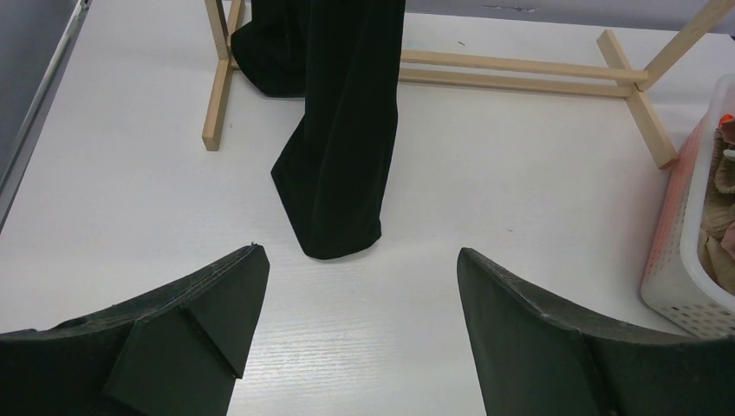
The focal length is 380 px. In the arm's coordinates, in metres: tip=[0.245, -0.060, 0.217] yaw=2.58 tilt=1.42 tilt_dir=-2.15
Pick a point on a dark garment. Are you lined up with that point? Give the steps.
Dark garment: pixel (347, 130)
Spot straight below the gripper: (334, 352)
Gap right in the picture ~ -0.006 m (as if seen from straight overhead; perspective puts the point's pixel right of the landing spot)
Gap up in the picture ~ 0.115 m
Picture right, in the arm's axes = (cos(yaw), sin(yaw)) = (cos(2.58), sin(2.58)) = (-0.846, 0.533)
Picture up, in the arm's axes = (-sin(yaw), cos(yaw)) = (-0.533, -0.846)
Move = gap right * picture right + gap up * picture up = -0.006 * (-0.846, 0.533) + 0.115 * (-0.533, -0.846) = (-0.056, -0.100) m
Target = tip + move = (0.245, -0.060) + (-0.056, -0.100) = (0.189, -0.160) m
Length of the move = sqrt((-0.056)**2 + (-0.100)**2) = 0.115 m
Lined up (within 0.02 m)? 0.115 >= 0.02, so no
